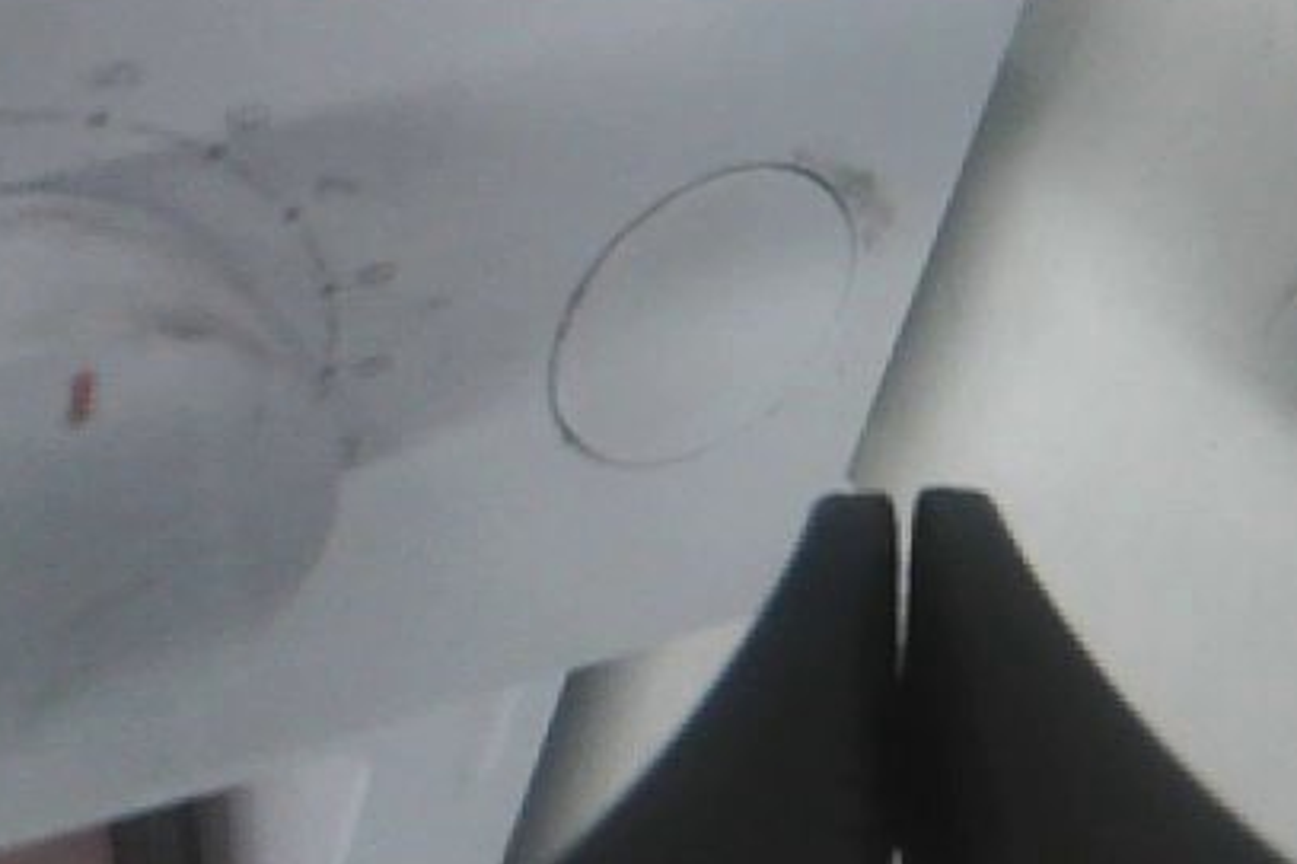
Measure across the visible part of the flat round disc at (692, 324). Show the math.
Real size ≈ 3.5 cm
Endpoints: (567, 436), (837, 197)
Size in the image = √((837 - 567)² + (436 - 197)²) = 361 px
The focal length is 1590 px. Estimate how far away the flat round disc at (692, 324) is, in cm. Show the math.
Distance from the camera = focal length × real size / size in the image = 1590 × 3.5 / 361 = 15.4 cm
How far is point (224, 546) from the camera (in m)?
0.111
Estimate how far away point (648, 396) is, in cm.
15.5
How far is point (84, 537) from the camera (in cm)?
10.3
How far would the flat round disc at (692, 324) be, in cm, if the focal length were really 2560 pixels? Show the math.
Distance from the camera = focal length × real size / size in the image = 2560 × 3.5 / 361 = 24.8 cm
